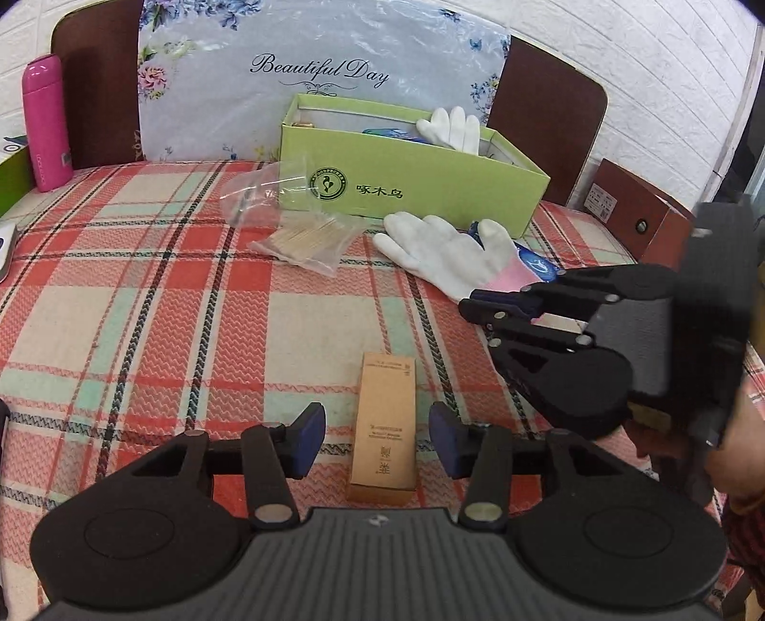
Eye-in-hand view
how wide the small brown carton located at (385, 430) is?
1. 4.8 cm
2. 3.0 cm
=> 2. 3.0 cm
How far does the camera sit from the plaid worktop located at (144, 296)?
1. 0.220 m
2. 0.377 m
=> 1. 0.220 m
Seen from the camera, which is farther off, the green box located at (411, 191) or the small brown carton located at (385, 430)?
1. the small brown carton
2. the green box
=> 2. the green box
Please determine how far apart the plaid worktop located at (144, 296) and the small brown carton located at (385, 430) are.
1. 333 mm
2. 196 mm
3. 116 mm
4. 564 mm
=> 2. 196 mm
